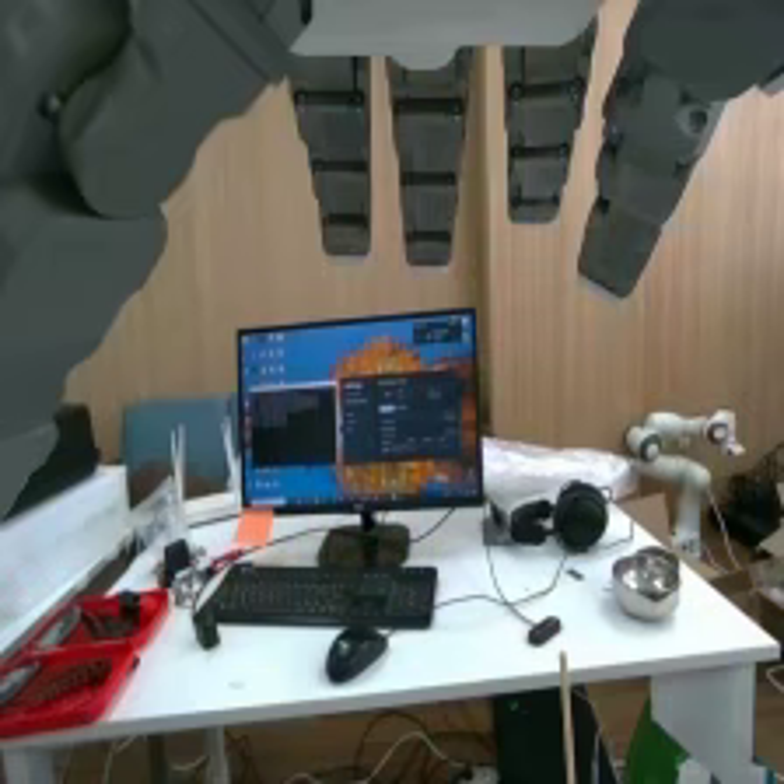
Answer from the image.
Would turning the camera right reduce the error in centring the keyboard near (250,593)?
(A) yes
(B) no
(B) no
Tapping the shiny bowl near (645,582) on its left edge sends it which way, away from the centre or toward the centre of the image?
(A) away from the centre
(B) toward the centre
(A) away from the centre
